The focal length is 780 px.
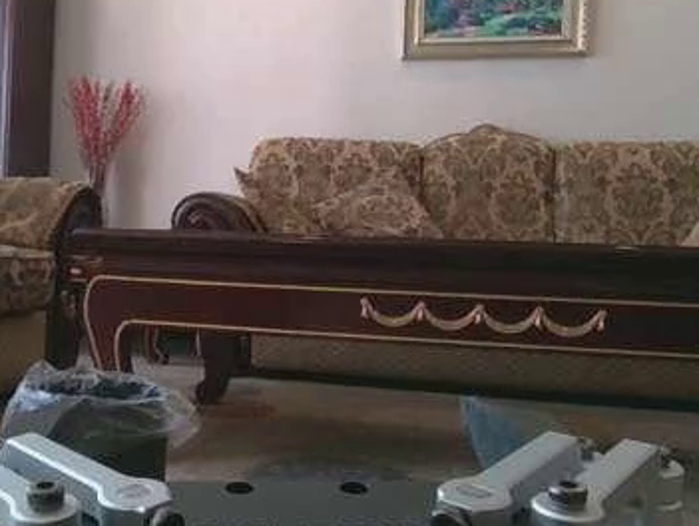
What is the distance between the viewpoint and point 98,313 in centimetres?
160.9

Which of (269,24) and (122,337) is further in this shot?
(269,24)

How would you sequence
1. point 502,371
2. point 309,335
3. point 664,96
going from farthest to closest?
1. point 664,96
2. point 502,371
3. point 309,335

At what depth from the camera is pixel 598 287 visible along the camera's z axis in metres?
1.47

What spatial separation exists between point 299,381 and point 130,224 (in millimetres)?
1467

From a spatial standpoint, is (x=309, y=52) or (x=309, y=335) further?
(x=309, y=52)

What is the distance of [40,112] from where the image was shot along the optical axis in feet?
11.95

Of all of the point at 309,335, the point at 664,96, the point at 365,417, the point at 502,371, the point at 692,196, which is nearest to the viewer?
the point at 309,335

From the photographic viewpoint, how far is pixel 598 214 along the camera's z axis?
3.11m

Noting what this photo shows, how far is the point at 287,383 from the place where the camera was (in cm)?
266.4

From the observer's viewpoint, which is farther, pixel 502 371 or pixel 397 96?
pixel 397 96

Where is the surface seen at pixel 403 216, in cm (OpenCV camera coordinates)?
(19.8, -18.2, 305.1)

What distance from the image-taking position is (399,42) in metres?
3.54

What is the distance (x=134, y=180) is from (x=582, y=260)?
271.1cm

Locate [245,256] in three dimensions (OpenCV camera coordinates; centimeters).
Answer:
(-21.0, -1.4, 155.3)

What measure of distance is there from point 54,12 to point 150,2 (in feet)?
1.68

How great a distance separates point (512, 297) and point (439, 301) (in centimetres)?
13.3

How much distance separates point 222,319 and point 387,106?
7.189 ft

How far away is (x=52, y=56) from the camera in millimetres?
3722

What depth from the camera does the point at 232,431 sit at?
6.500 feet

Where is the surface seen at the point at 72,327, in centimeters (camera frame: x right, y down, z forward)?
(-87.0, 20.5, 236.2)

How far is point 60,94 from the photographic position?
3.75 m

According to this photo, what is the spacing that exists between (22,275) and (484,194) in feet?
6.20
